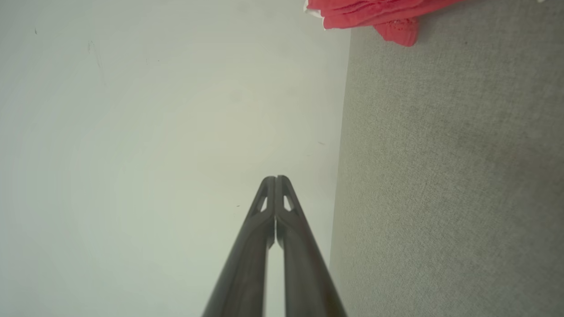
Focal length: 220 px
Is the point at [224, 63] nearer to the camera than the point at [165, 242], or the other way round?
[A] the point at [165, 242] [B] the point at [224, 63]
B
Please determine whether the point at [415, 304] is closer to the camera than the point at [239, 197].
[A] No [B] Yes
B
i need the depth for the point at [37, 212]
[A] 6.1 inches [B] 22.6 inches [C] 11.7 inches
B
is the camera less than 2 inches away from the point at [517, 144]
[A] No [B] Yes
A
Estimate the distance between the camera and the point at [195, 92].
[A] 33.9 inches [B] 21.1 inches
B
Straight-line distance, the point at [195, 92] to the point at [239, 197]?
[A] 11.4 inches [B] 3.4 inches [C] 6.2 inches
A
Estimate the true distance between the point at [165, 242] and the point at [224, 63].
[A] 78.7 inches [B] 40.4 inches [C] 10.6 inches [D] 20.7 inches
D
